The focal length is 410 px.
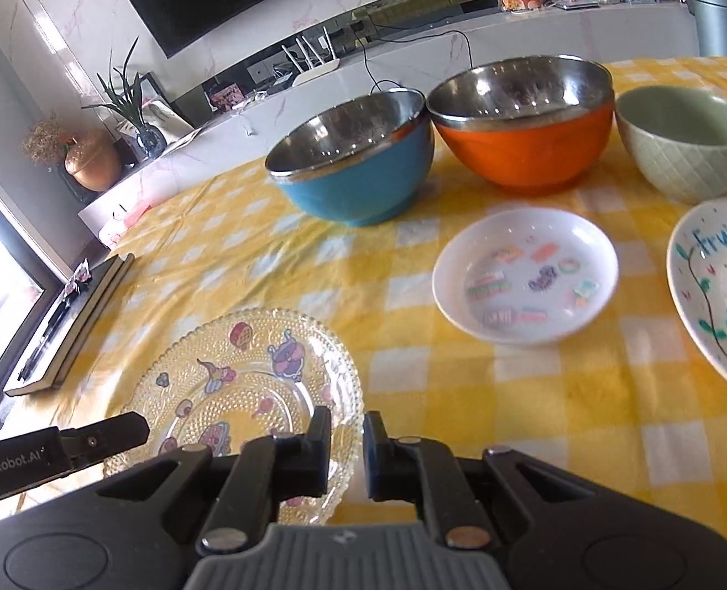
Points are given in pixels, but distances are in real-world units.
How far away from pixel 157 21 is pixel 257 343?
184.7 centimetres

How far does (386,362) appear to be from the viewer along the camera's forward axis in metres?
0.206

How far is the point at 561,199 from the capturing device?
239mm

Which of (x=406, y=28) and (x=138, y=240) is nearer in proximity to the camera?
(x=138, y=240)

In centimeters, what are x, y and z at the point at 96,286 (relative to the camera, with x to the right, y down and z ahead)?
(-32.0, -1.4, 42.5)

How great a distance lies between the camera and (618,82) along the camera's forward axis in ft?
1.083

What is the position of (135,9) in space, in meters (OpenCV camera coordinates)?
(-0.961, -1.266, 1.275)

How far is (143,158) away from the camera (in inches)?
74.51

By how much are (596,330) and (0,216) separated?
2720mm

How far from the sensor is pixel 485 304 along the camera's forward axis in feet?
0.664

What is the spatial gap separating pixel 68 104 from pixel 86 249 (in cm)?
91.1

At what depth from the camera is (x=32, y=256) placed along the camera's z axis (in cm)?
190.8

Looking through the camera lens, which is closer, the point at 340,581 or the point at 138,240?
the point at 340,581

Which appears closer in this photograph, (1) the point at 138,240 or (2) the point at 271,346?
(2) the point at 271,346

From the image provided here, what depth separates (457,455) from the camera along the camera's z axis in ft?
0.512

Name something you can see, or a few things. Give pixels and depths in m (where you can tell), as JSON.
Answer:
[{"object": "glass plate", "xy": [243, 380]}, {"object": "white dish", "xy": [526, 275], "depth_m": 0.205}, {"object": "green bowl", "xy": [686, 142]}, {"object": "blue bowl", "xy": [354, 164], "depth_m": 0.242}]

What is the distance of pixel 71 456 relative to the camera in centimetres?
11.3

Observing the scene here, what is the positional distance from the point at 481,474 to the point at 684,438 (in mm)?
106
